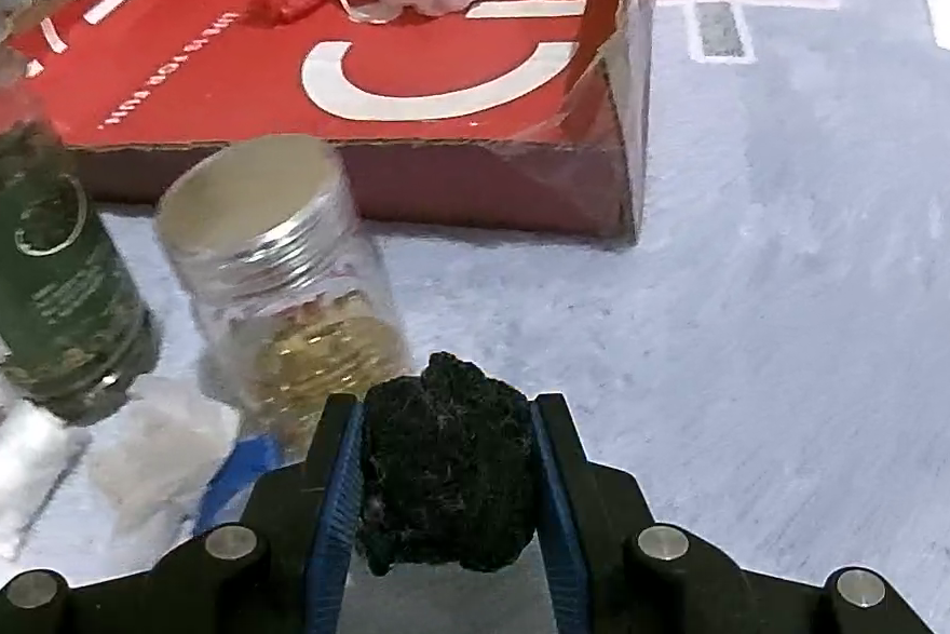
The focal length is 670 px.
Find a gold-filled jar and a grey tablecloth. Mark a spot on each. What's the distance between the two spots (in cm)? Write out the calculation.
Gold-filled jar: pixel (285, 302), depth ~ 12.5 cm
Grey tablecloth: pixel (879, 313), depth ~ 16.3 cm
Gap in the image plane ~ 15.7 cm
Depth gap = 16.3 - 12.5 = 3.8 cm
Total distance = sqrt(gap in the image plane**2 + depth gap**2) = sqrt(15.7**2 + 3.8**2) = 16.2 cm
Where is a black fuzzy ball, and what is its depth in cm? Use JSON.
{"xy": [447, 481], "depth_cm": 10.0}
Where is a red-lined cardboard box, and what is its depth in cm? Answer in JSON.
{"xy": [587, 173], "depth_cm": 18.0}
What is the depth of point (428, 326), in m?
0.192
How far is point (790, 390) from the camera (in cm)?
15.3
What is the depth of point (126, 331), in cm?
18.8
